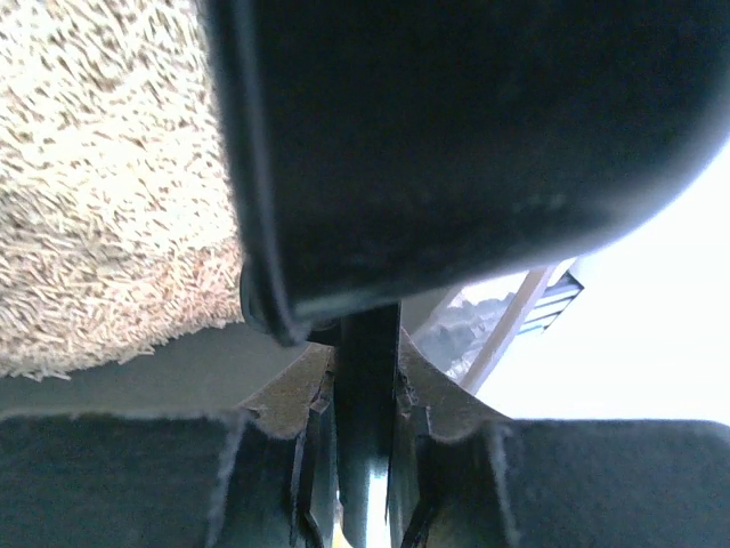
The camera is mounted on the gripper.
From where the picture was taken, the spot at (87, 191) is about 5.2in away.
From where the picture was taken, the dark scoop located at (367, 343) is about 3.4in away.
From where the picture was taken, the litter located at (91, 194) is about 5.3in away.
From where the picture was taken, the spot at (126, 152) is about 5.1in away.
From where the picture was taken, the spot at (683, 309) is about 19.6in away.
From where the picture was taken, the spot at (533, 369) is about 25.7in away.
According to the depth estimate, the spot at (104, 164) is 5.1in from the camera.
